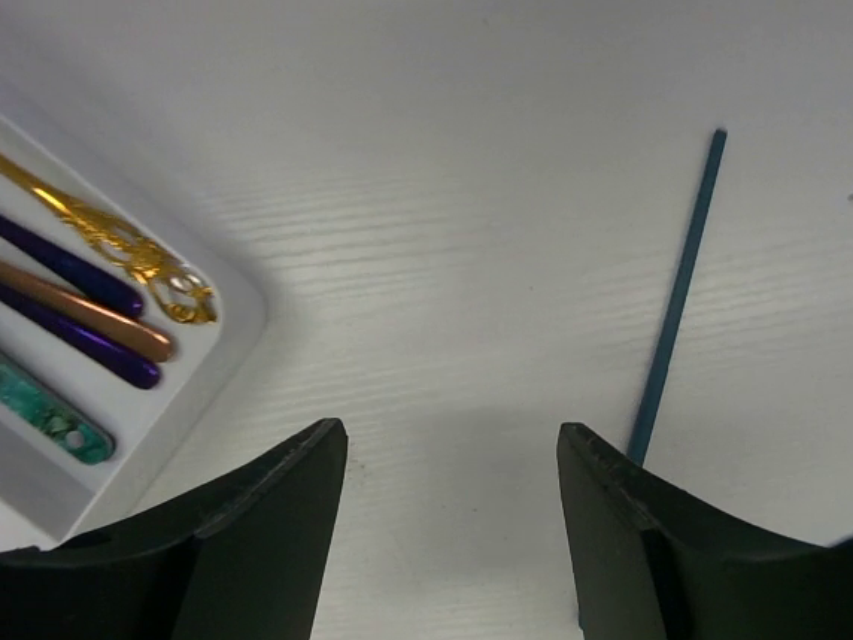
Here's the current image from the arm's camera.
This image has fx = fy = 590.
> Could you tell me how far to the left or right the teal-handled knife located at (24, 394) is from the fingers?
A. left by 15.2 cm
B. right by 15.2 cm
A. left by 15.2 cm
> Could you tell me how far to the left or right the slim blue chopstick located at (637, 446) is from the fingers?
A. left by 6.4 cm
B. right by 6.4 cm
B. right by 6.4 cm
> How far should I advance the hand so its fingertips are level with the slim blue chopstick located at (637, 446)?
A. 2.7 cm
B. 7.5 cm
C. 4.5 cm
A. 2.7 cm
